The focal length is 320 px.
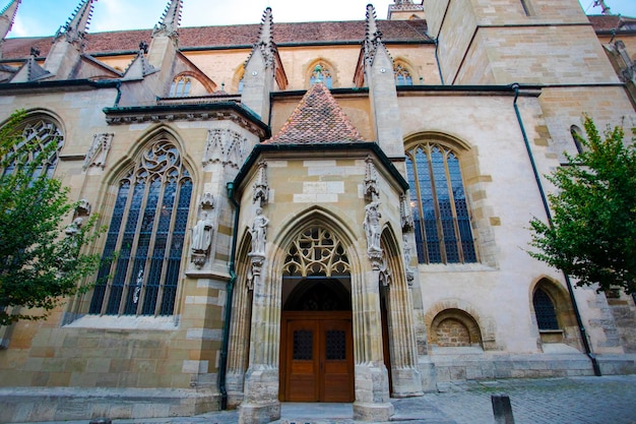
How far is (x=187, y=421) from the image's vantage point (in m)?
5.85

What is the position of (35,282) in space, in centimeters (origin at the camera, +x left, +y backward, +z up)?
(512, -583, -127)

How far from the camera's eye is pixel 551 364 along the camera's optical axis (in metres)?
9.01

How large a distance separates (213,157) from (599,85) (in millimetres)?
16216

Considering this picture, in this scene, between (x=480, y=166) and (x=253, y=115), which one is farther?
(x=480, y=166)

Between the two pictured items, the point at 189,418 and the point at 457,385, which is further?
the point at 457,385

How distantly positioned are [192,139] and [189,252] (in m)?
3.27

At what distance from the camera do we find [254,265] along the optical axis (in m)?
6.14

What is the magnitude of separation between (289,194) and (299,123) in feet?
7.96

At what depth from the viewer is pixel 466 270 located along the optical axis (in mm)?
10102

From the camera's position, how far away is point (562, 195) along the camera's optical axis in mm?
6738

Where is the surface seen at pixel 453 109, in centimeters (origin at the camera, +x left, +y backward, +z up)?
(-525, -1248, 398)

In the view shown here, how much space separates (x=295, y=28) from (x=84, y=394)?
2455 cm

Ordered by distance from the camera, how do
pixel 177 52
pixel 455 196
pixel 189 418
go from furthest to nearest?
pixel 177 52
pixel 455 196
pixel 189 418

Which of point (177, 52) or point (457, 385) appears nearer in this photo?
point (457, 385)

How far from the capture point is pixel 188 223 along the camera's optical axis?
820 centimetres

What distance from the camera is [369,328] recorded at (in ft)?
19.2

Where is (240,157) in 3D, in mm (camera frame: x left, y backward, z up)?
(2163, -8961, 1527)

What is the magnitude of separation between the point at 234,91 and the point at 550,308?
18549mm

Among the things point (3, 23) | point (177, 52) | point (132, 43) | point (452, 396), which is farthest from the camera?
point (132, 43)

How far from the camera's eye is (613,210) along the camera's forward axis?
5.41 metres

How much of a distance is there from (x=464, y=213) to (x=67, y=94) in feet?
44.7

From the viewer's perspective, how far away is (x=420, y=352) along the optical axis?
25.9 ft
